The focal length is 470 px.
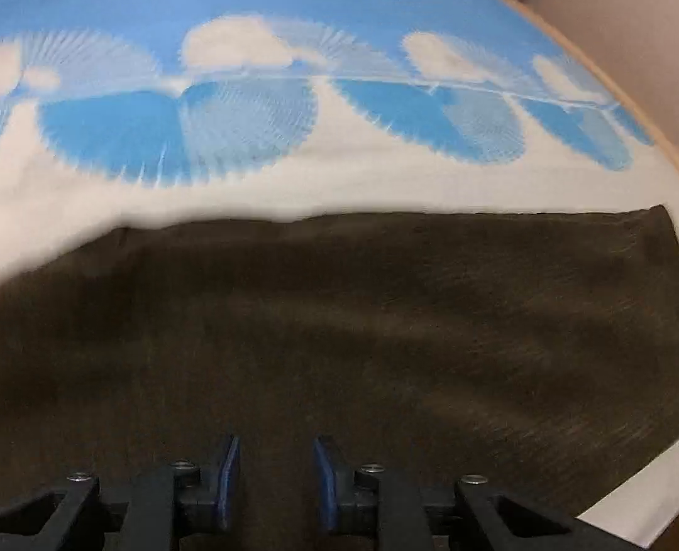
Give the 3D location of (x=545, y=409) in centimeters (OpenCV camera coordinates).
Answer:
(12.9, 7.7, 25.9)

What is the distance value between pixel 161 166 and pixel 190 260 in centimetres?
12.8

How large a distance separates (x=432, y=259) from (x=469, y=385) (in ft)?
0.261

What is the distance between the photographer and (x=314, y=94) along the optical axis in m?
0.444

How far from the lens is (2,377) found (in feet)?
0.576

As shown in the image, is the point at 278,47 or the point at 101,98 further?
the point at 278,47

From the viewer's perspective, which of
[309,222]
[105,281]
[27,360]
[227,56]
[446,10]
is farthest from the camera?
[446,10]

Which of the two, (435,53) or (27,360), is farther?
(435,53)

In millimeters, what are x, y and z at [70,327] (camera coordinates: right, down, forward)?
(-129, 23, 198)

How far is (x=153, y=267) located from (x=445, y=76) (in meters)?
0.490

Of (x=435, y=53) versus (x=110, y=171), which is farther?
(x=435, y=53)

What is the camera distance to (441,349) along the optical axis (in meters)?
0.256

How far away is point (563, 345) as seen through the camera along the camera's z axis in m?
0.292

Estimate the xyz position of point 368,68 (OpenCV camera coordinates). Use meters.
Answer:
(0.039, -0.245, 0.515)

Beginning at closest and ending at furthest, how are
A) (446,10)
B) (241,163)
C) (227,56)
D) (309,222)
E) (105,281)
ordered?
(105,281) < (309,222) < (241,163) < (227,56) < (446,10)

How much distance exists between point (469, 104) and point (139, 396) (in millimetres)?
502

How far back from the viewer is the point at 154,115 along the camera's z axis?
0.361 metres

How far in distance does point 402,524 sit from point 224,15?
0.604m

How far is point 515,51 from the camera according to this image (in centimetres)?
75.6

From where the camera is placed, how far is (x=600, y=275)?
365mm

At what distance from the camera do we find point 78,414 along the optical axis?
186mm

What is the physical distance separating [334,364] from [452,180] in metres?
0.252

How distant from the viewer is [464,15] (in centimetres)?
80.2
